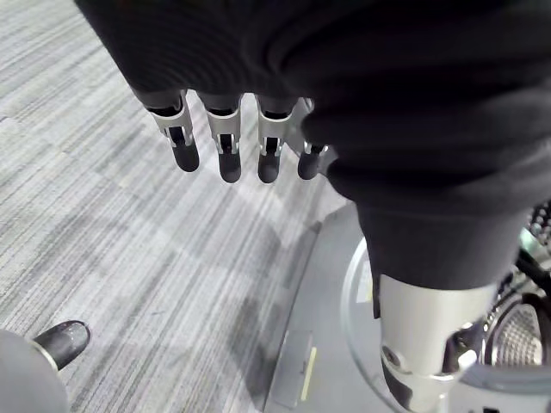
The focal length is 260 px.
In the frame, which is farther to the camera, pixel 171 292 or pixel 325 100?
pixel 171 292

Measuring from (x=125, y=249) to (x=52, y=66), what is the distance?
48.4 centimetres

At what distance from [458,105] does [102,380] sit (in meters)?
0.626

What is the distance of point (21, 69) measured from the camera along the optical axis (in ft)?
1.901

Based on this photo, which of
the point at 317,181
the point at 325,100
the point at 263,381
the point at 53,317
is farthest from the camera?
the point at 317,181

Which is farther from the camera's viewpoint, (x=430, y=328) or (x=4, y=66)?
(x=4, y=66)

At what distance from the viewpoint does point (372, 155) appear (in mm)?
61

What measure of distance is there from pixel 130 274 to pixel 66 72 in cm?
51.9

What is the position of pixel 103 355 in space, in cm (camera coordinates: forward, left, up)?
(47.5, 32.4, -25.6)

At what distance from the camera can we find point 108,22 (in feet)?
0.189

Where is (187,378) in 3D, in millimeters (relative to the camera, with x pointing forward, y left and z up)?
(522, 189, -326)

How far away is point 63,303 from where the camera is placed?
0.473 meters

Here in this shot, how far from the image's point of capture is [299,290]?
71.9 centimetres

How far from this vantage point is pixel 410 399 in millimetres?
128

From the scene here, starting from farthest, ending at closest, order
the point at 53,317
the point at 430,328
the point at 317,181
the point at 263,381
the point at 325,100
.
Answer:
the point at 317,181 → the point at 263,381 → the point at 53,317 → the point at 430,328 → the point at 325,100

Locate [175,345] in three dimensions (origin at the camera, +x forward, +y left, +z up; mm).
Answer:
(532, 218, -266)

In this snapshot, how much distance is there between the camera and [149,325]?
52.3cm

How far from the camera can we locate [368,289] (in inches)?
18.72

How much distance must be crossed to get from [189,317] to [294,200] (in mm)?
451

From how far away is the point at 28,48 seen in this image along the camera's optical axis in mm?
605

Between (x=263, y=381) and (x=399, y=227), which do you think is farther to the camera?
(x=263, y=381)

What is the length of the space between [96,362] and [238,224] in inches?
15.79

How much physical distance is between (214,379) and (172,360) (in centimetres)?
9.6
